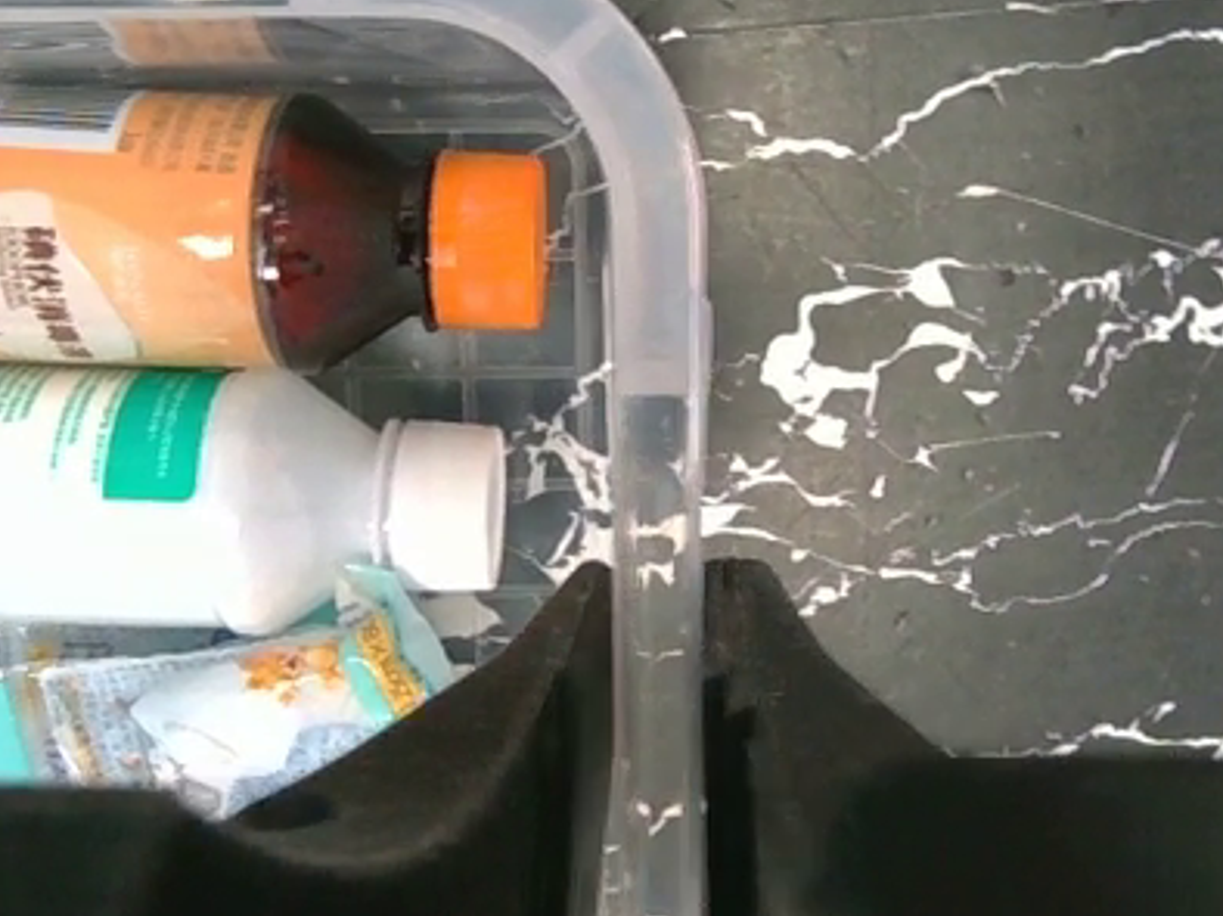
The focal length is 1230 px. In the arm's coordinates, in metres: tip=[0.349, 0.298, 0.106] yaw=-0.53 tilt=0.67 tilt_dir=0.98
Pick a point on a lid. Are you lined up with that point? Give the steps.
Lid: at (485, 212)
Spot straight below the gripper: (659, 571)
Error right in the picture ≈ -0.025 m
Error up in the picture ≈ 0.041 m
Picture right, in the arm's axes = (cos(yaw), sin(yaw)) = (cos(-0.53), sin(-0.53)) = (0.863, -0.506)
Picture up, in the arm's axes = (-sin(yaw), cos(yaw)) = (0.506, 0.863)
Move = error right · picture right + error up · picture up = -0.025 · (0.863, -0.506) + 0.041 · (0.506, 0.863) = (-0.001, 0.048) m
Target = tip + move = (0.349, 0.298) + (-0.001, 0.048) = (0.348, 0.346) m
Length of the move = √((-0.001)² + 0.048²) = 0.048 m
Lined up (within 0.02 m)? 0.048 ≥ 0.02, so no
